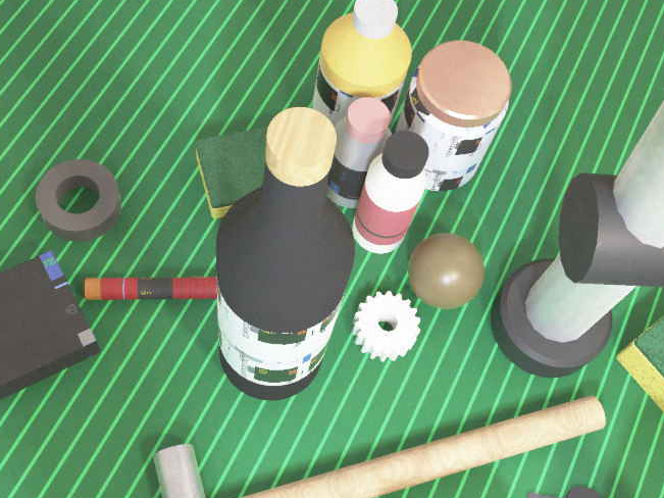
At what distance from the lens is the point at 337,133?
0.655m

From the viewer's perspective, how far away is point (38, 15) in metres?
0.759

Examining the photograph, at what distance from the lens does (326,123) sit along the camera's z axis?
0.393 metres

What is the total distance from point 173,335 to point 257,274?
0.216 m

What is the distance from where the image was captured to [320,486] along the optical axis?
0.601 meters

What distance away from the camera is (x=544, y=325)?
2.095 feet

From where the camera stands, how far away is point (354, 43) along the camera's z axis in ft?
2.068

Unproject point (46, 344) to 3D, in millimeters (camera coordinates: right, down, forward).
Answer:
(-194, 65, 619)

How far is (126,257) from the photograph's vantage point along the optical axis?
68.0 cm

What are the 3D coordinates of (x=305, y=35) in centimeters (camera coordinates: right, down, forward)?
(-2.3, -18.4, 78.0)

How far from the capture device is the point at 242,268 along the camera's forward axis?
0.469 meters

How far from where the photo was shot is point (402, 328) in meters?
0.660

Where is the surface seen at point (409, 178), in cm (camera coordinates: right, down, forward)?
(5.2, -4.7, 60.4)

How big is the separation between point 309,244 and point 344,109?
24.9cm
